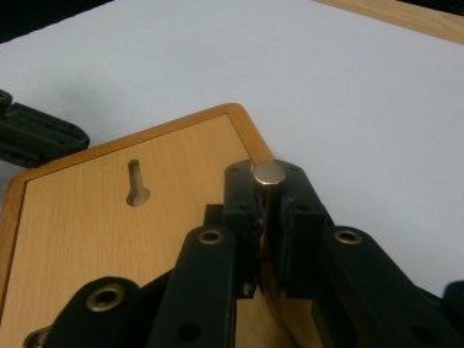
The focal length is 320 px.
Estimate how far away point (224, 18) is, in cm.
33.2
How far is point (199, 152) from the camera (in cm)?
13.9
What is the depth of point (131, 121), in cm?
23.3
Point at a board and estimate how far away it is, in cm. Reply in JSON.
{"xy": [112, 245], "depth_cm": 10.4}
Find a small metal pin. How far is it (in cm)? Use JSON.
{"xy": [270, 173], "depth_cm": 9.2}
